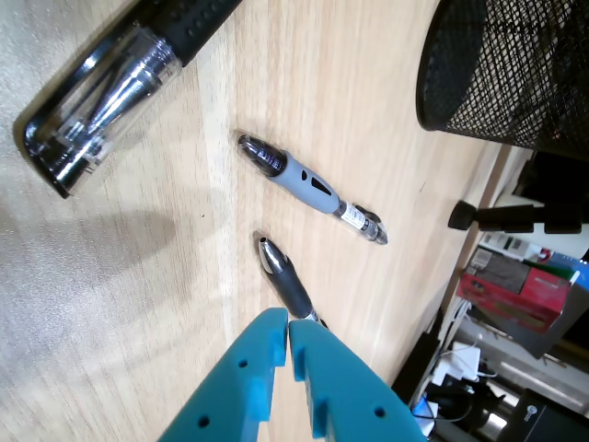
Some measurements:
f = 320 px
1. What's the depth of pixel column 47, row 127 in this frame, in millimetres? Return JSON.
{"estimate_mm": 103}
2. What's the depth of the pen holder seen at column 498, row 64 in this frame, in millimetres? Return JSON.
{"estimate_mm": 262}
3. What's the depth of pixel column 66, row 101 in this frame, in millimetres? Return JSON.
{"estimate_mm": 105}
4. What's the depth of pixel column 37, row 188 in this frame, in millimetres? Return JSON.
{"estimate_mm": 110}
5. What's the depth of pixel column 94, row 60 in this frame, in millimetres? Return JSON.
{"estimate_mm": 106}
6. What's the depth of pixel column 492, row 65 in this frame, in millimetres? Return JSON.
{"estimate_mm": 264}
